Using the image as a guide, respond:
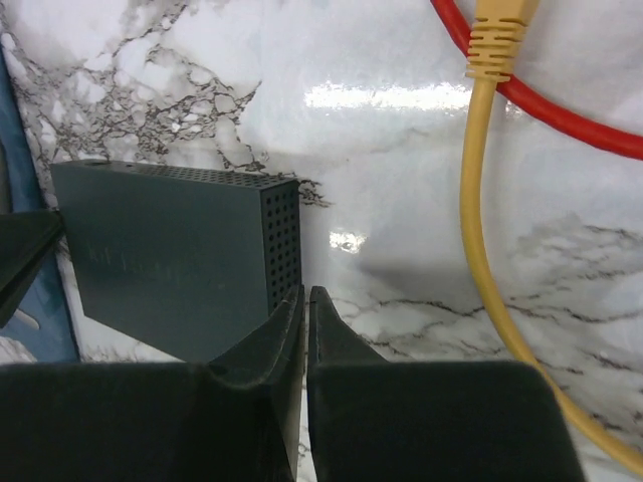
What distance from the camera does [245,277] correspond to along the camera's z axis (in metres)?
0.163

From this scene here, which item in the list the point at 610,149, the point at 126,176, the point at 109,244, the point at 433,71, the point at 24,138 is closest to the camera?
the point at 610,149

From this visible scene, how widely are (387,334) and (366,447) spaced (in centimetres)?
14.1

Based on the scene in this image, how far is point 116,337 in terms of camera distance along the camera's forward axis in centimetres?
29.7

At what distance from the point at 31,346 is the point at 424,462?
46.4 centimetres

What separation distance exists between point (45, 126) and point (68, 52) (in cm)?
6.2

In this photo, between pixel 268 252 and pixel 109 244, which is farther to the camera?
pixel 109 244

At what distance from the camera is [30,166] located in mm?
283

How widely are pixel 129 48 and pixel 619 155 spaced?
21.4 cm

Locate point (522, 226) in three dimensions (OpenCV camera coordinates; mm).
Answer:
(64, -5, 127)

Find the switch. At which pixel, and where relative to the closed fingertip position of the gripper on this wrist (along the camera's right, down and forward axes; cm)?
(161, 260), offset (-7.3, -1.1, 4.2)

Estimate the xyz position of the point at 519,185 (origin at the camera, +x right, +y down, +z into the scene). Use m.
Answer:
(0.062, -0.018, 0.123)

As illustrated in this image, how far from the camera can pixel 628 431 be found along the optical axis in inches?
5.04

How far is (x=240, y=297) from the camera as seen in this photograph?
0.169 m

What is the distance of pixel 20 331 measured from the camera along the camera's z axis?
0.384 m

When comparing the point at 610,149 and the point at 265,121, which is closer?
the point at 610,149

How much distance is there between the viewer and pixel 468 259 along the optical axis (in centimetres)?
12.8

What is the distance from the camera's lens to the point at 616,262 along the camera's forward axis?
0.381ft
